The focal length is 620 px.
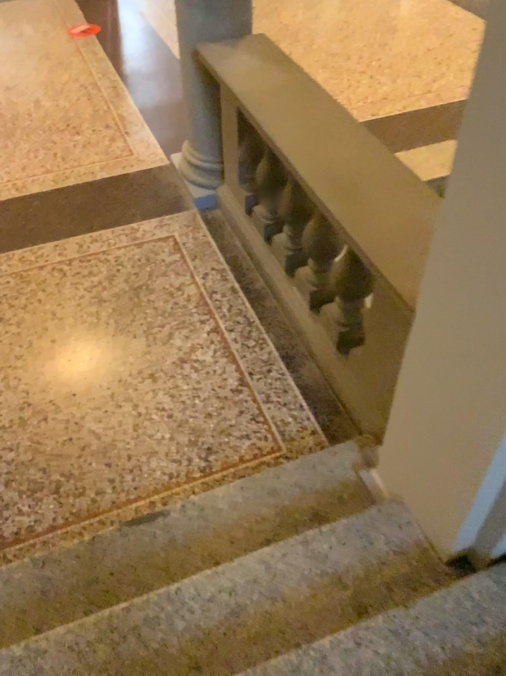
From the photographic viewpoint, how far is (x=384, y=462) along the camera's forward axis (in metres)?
1.99

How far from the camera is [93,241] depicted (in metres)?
3.44

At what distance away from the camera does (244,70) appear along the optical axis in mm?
2845

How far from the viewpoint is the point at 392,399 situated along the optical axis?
1811 millimetres

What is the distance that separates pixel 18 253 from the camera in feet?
11.1

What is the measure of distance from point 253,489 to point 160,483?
1.32 feet

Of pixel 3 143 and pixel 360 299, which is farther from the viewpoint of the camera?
pixel 3 143

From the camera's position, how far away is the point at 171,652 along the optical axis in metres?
1.66

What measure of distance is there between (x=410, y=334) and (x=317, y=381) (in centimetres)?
112

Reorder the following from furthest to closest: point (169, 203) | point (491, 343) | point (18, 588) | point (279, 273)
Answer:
point (169, 203) > point (279, 273) > point (18, 588) > point (491, 343)

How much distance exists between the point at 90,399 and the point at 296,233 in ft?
3.92

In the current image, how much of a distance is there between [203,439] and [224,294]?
34.3 inches

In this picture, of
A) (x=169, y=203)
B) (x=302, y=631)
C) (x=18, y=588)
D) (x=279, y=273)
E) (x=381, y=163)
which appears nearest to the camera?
(x=302, y=631)

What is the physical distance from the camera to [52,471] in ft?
7.88

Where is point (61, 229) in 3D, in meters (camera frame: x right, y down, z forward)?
(-1.09, -0.61, 3.51)

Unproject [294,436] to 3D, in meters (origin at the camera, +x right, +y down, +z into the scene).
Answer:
(0.16, 0.39, 2.48)

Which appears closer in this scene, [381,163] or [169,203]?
[381,163]

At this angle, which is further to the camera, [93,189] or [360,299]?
[93,189]

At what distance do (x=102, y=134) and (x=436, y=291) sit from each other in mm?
3524

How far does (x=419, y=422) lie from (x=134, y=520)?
106cm

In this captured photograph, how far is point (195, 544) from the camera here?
6.57 feet

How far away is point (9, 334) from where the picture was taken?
9.66 feet

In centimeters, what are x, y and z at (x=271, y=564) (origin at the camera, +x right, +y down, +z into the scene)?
(5, 66, 179)
